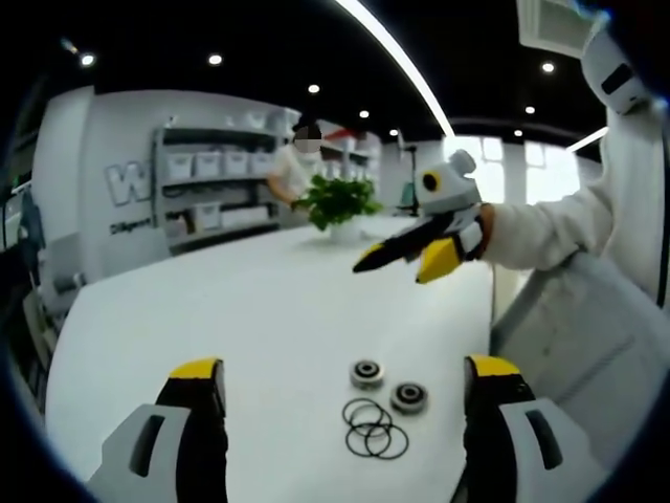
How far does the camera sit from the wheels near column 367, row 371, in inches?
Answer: 9.6in
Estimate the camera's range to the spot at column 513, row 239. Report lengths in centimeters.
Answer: 23.3cm
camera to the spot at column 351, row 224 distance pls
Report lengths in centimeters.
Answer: 94.7cm
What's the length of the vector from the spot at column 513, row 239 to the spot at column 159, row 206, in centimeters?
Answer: 233.5cm
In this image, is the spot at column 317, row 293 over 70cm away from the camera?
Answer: no
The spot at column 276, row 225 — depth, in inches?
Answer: 118.5in
